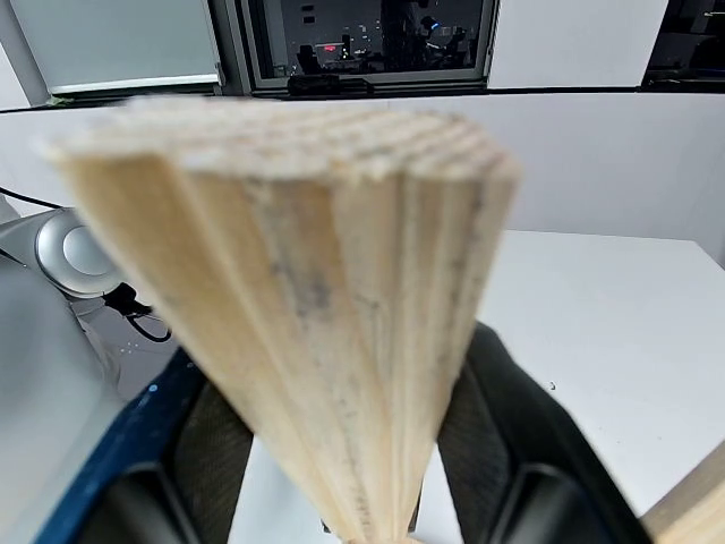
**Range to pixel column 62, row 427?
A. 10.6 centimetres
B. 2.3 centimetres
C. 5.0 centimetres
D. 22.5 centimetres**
D

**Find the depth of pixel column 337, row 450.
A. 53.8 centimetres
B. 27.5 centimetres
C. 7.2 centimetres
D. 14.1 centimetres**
C

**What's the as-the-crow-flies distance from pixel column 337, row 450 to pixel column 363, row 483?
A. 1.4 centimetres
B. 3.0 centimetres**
A

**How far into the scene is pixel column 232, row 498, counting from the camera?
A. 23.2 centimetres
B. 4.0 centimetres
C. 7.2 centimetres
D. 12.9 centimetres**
C

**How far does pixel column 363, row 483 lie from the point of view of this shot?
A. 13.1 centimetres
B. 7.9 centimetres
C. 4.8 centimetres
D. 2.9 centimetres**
B

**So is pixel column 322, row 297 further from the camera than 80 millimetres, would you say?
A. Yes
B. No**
B

